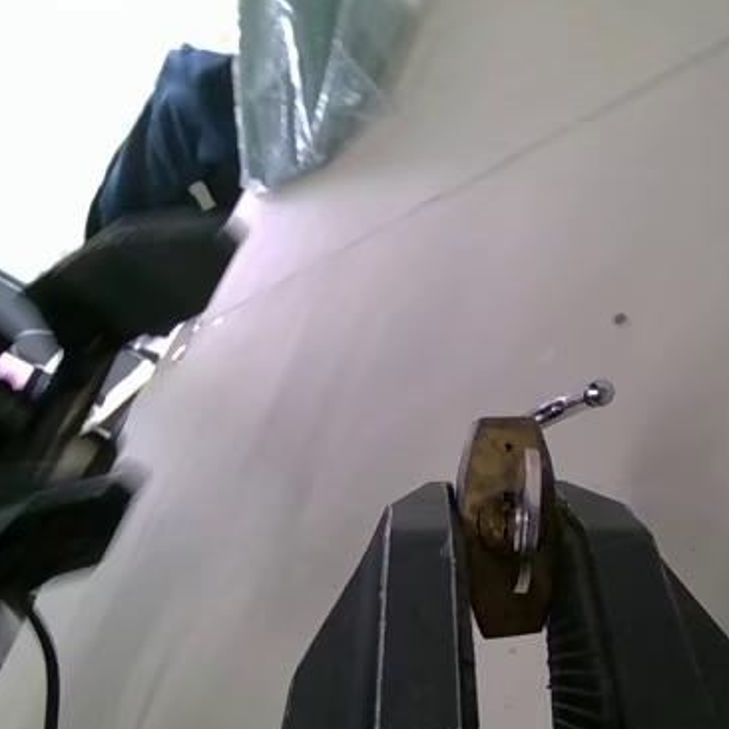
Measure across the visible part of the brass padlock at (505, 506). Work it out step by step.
Real size ≈ 2.7 cm
Edges: (505, 417), (505, 636)
Apparent size = 636 - 417 = 219 px
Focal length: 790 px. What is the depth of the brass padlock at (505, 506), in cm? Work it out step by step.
Depth = focal length · real size / apparent size = 790 · 2.7 / 219 = 9.7 cm
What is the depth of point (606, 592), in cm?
7.2
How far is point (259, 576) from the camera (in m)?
0.294
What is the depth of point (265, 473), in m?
0.337
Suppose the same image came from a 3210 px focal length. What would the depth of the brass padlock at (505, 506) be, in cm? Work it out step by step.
Depth = focal length · real size / apparent size = 3210 · 2.7 / 219 = 39.6 cm
